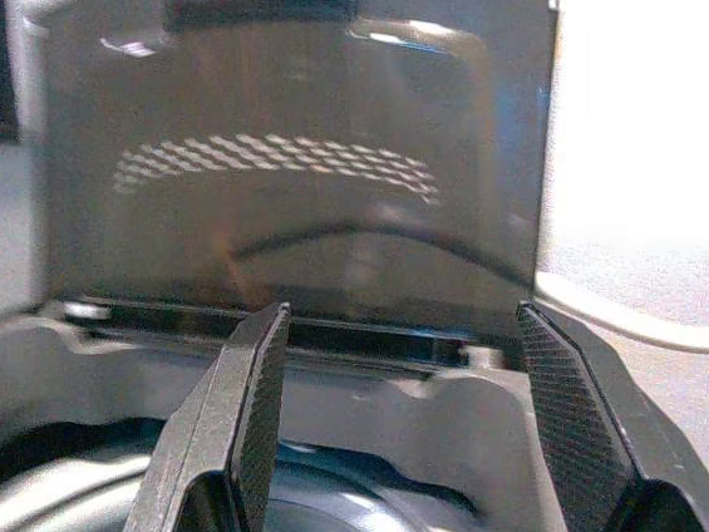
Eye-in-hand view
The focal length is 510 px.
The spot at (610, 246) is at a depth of 47.2cm.
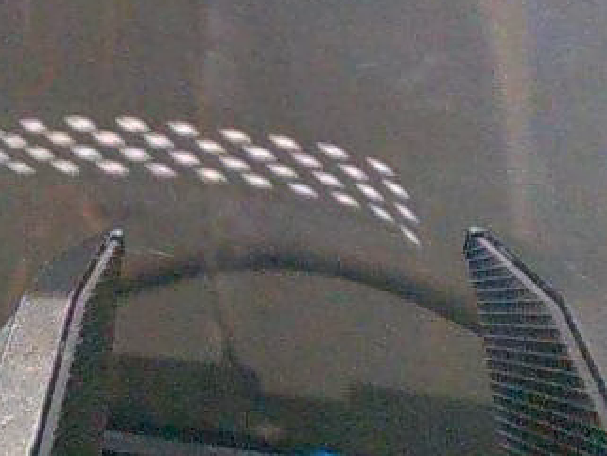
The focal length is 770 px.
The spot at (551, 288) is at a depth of 9.2cm.
